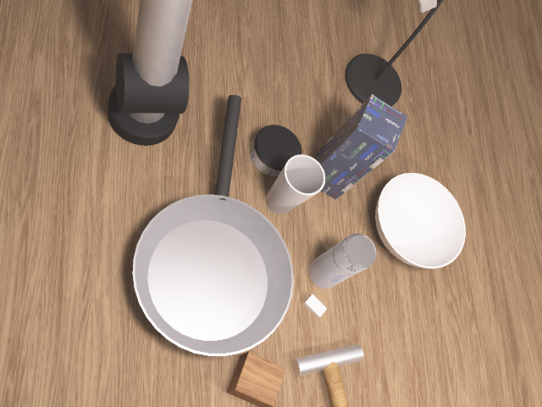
1. Find the distance between the cup at (301, 179) and the camera.
1. 157.9cm
2. 93.9cm
2
2. Estimate how far the cup at (301, 179) lies from the block at (315, 306) in the physical scene.
1. 35.4cm
2. 20.3cm
3. 61.7cm
4. 11.6cm
2
3. I'm trying to figure out if the block at (315, 306) or pixel (503, 187) is closer to the camera. Which?
1. pixel (503, 187)
2. the block at (315, 306)
2
